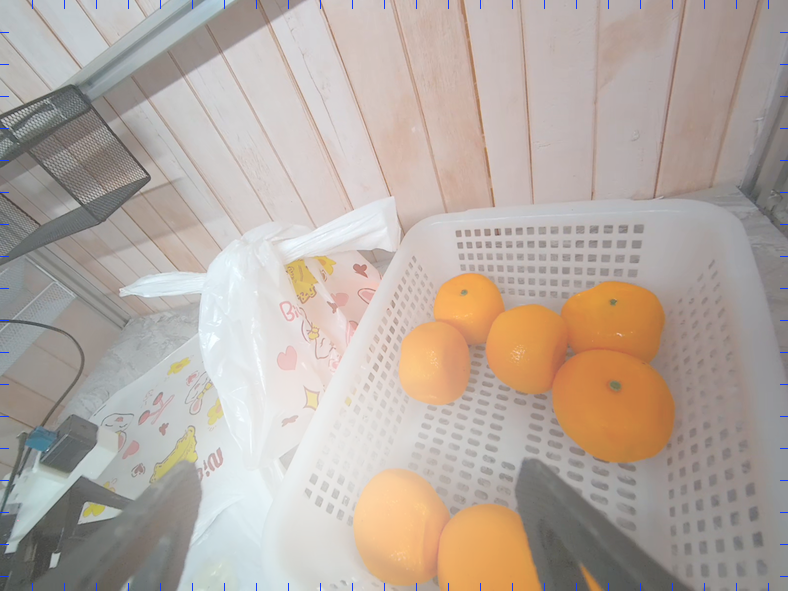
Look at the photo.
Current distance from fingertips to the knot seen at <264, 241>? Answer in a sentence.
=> The knot seen at <264, 241> is located 28.7 cm from the end effector's fingertips.
